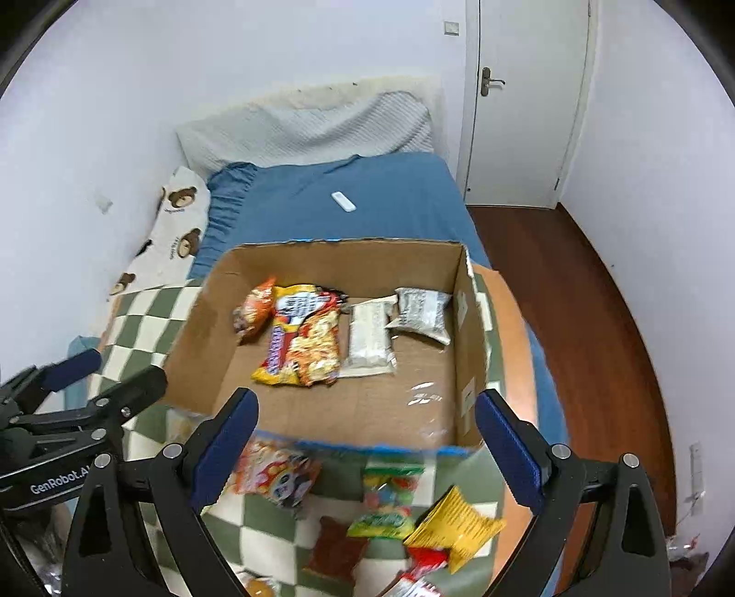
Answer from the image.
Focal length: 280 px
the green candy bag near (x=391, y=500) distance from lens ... 255 millimeters
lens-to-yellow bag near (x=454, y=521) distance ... 216 millimeters
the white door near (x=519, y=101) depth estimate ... 1064 millimeters
